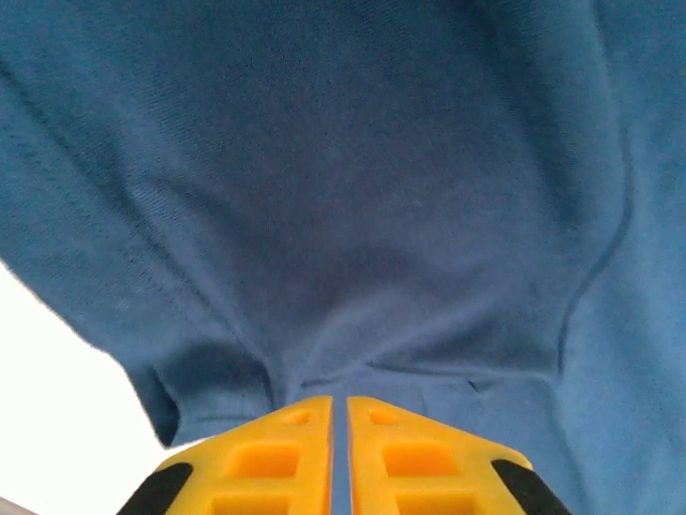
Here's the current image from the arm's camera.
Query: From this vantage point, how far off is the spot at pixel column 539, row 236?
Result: 123 mm
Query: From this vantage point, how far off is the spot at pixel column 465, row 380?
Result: 145 mm
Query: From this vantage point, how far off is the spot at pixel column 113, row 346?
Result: 112 mm
